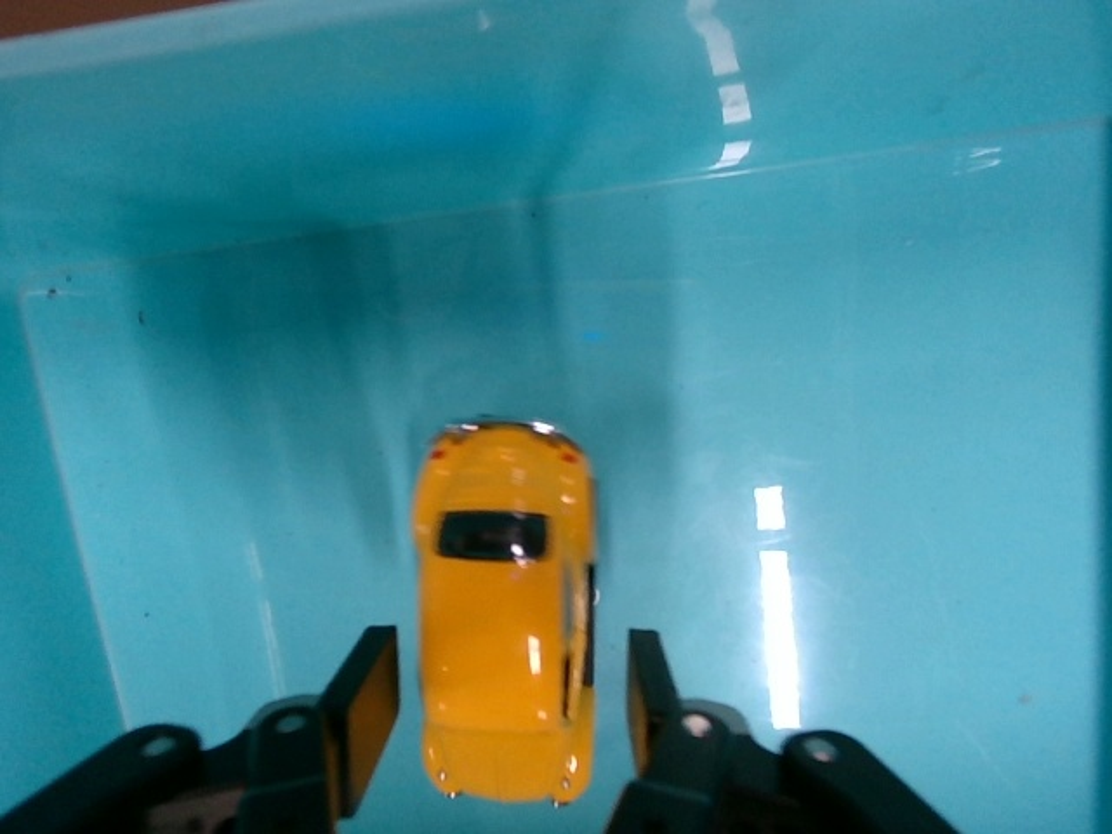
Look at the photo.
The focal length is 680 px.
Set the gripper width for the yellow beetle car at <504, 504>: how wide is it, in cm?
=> Around 3.7 centimeters.
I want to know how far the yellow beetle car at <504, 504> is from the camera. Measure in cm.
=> Around 13.8 centimeters.
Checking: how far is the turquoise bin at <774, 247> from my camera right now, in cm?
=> Around 17.3 centimeters.
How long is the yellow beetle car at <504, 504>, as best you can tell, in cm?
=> Around 8.1 centimeters.
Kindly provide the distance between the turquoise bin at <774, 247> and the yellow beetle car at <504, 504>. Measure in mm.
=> Around 98 millimeters.
